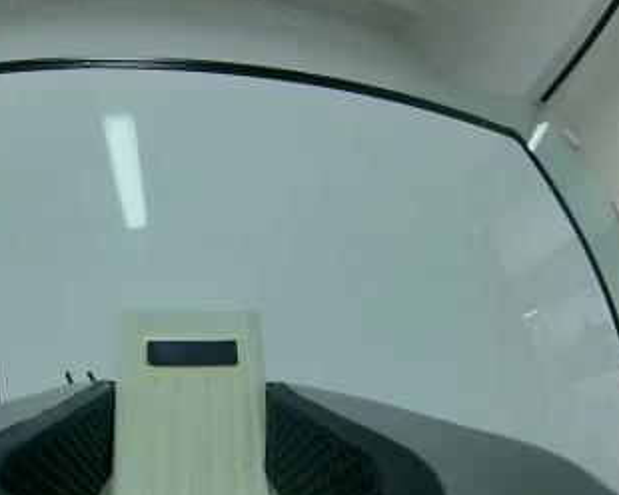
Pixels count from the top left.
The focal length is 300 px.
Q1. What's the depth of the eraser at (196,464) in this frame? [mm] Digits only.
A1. 87

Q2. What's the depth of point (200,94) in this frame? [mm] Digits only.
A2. 206

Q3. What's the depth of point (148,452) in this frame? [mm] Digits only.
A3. 82

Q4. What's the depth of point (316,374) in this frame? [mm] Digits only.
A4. 141

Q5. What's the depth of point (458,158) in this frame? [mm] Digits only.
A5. 299

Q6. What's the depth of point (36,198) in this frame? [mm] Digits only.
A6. 116

